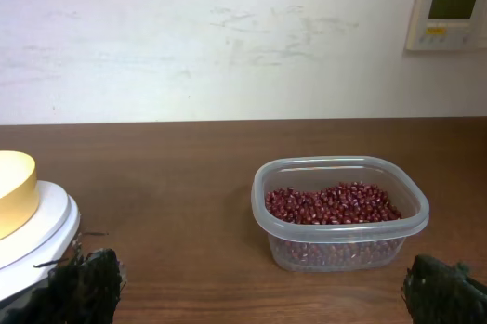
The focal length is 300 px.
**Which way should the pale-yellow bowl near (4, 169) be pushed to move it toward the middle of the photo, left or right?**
right

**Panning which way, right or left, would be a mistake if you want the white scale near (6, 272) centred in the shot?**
right

